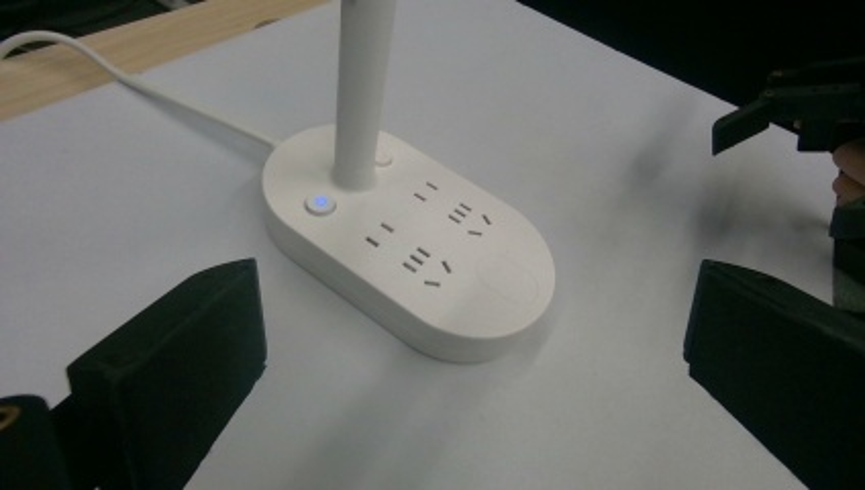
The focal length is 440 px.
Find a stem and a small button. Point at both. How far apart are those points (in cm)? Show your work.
Stem: at (362, 82), depth ≈ 19.8 cm
Small button: at (319, 203), depth ≈ 23.7 cm
Offset across the image ≈ 5.8 cm
Depth offset = 23.7 - 19.8 = 3.9 cm
Total distance = √(offset across the image² + depth offset²) = √(5.8² + 3.9²) = 7.0 cm
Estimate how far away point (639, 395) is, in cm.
24.2
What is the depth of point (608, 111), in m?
0.418
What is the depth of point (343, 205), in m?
0.242
